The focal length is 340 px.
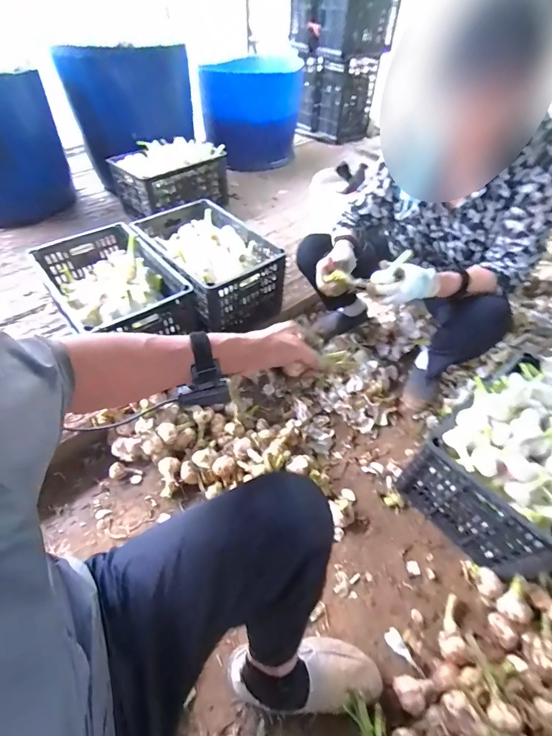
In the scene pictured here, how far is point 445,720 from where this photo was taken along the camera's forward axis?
0.54m

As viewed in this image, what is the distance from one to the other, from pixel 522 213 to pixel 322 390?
644 millimetres

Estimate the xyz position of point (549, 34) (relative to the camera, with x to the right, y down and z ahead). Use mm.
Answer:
(427, -521, 573)

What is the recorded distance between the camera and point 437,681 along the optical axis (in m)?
0.60

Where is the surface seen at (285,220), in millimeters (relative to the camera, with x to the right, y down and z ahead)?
(35, -695, 1651)

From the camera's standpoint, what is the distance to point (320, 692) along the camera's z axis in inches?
22.24

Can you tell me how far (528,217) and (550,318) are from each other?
572mm

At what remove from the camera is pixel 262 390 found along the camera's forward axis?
43.14 inches

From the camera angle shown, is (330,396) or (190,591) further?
(330,396)

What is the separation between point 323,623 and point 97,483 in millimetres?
634

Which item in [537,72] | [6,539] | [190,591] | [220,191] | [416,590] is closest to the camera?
[6,539]

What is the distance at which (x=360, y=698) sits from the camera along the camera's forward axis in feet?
1.87

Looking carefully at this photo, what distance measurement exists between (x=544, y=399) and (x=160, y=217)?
1.24 m

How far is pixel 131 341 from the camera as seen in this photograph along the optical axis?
380 millimetres

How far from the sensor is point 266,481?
0.40 metres

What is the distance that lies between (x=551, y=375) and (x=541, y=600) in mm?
495

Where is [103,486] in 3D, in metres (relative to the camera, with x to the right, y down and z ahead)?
(-0.457, 0.312, 0.864)

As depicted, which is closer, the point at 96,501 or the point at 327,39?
the point at 96,501

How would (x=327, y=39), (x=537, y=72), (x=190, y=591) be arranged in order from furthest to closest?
1. (x=327, y=39)
2. (x=537, y=72)
3. (x=190, y=591)

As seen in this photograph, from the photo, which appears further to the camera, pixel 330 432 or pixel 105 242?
pixel 105 242

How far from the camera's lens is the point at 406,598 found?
0.73 meters

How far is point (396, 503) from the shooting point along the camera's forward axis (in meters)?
0.85

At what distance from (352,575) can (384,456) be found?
32.2 cm
